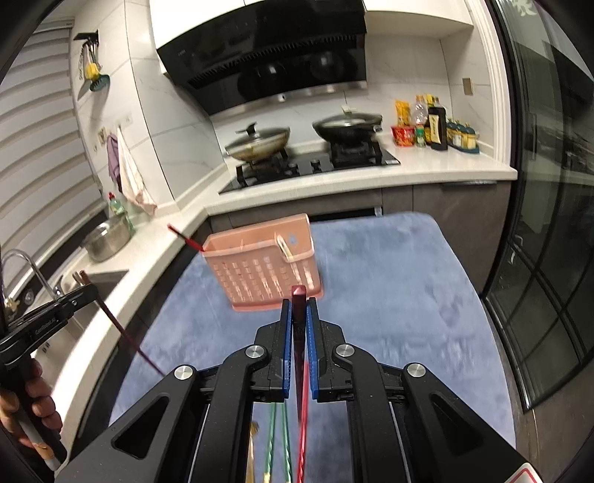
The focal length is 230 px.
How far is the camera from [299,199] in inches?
32.26

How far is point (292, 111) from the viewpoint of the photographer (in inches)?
44.33

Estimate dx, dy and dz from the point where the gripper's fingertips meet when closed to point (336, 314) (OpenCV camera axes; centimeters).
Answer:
(6.5, 7.8, 26.2)

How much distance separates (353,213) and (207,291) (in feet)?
1.90

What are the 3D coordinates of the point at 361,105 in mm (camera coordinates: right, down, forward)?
(347, -800, 1065)

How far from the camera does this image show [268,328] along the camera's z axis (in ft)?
0.31

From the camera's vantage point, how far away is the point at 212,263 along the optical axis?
0.38 m

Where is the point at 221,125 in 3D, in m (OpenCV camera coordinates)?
(-0.467, -0.755, 1.201)

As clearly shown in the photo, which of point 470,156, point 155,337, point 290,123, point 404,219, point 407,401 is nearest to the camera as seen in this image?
point 407,401

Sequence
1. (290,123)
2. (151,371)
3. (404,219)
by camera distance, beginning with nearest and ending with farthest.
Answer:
(151,371) → (404,219) → (290,123)

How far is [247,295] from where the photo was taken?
42.3 centimetres

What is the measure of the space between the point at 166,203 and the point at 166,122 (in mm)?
380

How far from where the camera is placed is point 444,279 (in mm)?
384

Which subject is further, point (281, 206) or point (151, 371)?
point (281, 206)

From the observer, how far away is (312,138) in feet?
3.99

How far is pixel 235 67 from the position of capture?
0.82 metres

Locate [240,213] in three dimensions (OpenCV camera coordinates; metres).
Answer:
(-0.226, -0.144, 0.875)

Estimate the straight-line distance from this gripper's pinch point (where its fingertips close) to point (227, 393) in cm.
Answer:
7.6

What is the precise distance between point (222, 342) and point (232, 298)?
9.0cm

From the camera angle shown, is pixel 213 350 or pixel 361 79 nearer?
pixel 213 350

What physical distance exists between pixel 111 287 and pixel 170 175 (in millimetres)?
535

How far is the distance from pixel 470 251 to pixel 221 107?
4.872 ft

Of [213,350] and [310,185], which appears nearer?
[213,350]

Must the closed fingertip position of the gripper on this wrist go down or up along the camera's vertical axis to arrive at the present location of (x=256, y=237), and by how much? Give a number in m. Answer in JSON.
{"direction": "up", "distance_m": 0.060}

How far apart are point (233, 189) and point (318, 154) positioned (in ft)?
1.66

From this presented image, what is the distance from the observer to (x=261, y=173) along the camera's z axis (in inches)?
40.09

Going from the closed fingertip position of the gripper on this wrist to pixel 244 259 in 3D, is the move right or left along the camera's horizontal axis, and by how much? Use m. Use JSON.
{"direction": "left", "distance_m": 0.089}
